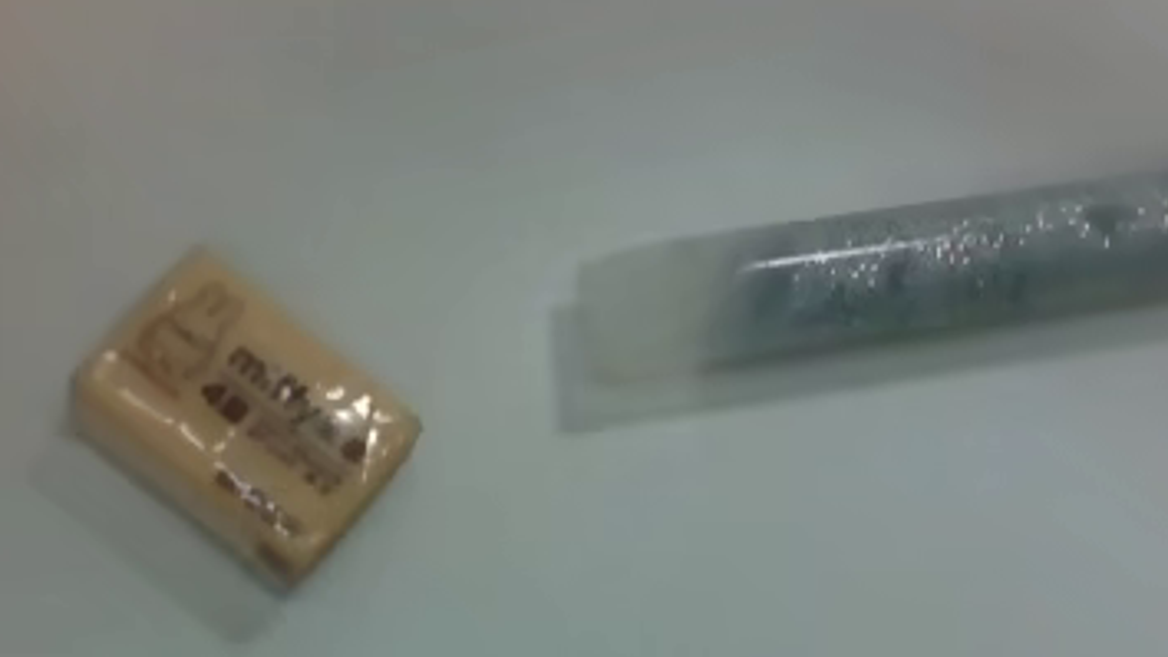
Query: Let me know whether the tan eraser exceeds 3.9 centimeters in width. (yes/no)
Result: no
Query: Length of the tan eraser (longest side)? Roughly is fine. Reply in plain English.
Result: I'd put the tan eraser at 3 centimeters.
Query: How far off is the tan eraser from whoever took this picture? Roughly is fine. Reply in plain English.
Result: Somewhere near 21 centimeters.
